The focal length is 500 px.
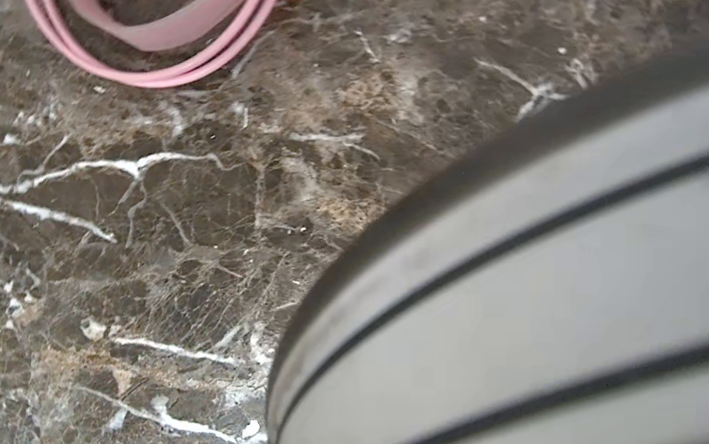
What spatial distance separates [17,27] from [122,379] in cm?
23.9

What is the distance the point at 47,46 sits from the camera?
31.6cm

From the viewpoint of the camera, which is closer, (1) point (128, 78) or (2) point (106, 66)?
(1) point (128, 78)

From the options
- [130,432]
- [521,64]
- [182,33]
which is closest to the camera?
[182,33]

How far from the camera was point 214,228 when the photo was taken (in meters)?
0.321

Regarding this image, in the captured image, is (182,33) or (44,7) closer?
(182,33)

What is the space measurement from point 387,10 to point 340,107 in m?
0.071

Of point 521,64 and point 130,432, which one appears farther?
point 521,64

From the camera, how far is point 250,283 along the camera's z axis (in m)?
0.321

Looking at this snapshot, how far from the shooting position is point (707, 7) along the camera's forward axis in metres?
0.357

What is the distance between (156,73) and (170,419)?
204 mm

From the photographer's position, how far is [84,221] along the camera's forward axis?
1.027ft

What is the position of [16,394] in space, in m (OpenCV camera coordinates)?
(-0.222, 0.106, 0.304)

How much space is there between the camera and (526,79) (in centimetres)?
34.4

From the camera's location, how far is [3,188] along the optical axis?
30.9cm

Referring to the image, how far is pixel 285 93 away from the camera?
329mm

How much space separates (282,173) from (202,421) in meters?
0.157

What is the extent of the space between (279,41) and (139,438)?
260 mm

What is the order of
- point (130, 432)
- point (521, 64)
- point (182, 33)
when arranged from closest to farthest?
point (182, 33) → point (130, 432) → point (521, 64)

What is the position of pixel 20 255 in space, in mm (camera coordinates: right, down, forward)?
(-225, 21, 308)

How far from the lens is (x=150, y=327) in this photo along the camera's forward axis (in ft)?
1.030

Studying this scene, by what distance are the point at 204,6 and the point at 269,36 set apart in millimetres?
62

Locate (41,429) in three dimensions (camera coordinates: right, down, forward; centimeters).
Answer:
(-20.4, 12.6, 30.5)
